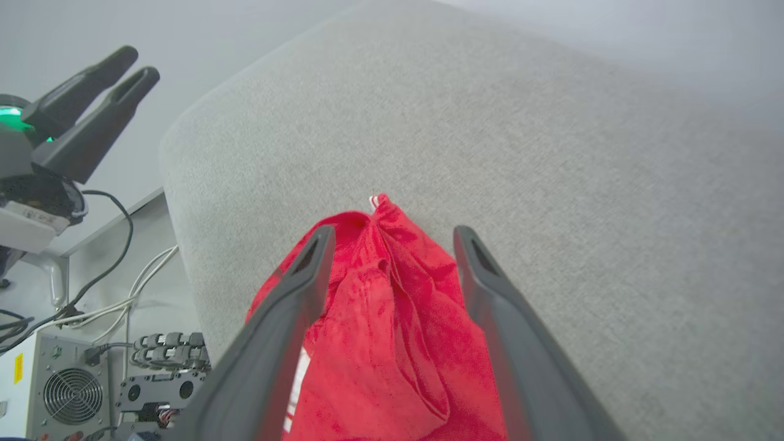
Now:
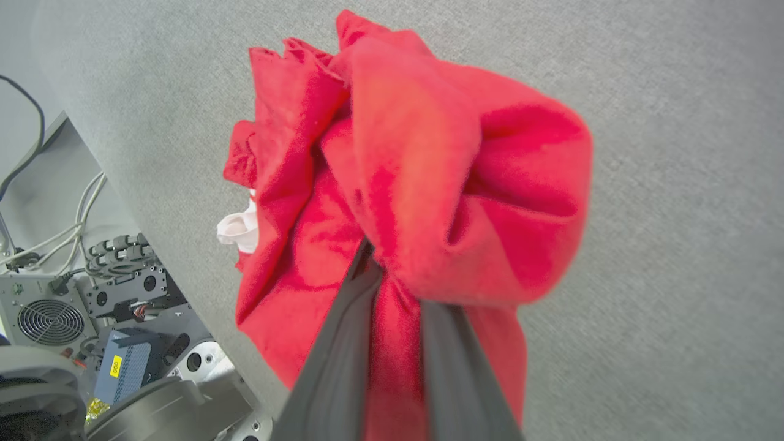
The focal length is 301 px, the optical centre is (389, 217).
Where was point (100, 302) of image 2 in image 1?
[131, 396]
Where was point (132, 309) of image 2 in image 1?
[159, 411]
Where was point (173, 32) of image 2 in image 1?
[294, 183]
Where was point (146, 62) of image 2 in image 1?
[263, 203]
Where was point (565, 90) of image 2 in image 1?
[701, 333]
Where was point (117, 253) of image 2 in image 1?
[166, 351]
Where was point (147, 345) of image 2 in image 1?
out of view
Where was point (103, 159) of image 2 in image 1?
[197, 282]
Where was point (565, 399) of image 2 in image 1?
out of view
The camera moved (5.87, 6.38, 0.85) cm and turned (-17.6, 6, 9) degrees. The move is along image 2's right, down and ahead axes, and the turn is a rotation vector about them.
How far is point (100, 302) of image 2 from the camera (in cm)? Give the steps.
Match in image 1: (131, 396)
Lens distortion: too large to triangulate
Estimated depth ≈ 48.6 cm
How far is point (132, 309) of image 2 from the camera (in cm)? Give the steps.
Match in image 1: (159, 411)
Lens distortion: too large to triangulate
Estimated depth ≈ 49.0 cm
